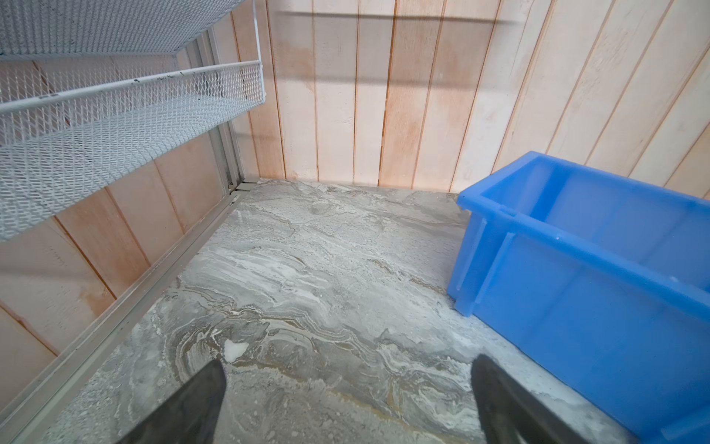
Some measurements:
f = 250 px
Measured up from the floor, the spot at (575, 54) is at nineteen centimetres.
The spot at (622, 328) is seven centimetres above the floor.
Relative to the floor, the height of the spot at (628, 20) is twenty-three centimetres.
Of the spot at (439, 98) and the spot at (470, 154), the spot at (439, 98) is higher.
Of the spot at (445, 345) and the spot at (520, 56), the spot at (445, 345) is lower.
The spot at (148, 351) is zero centimetres above the floor.
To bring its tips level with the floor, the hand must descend eleven centimetres.
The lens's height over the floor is twenty-one centimetres.
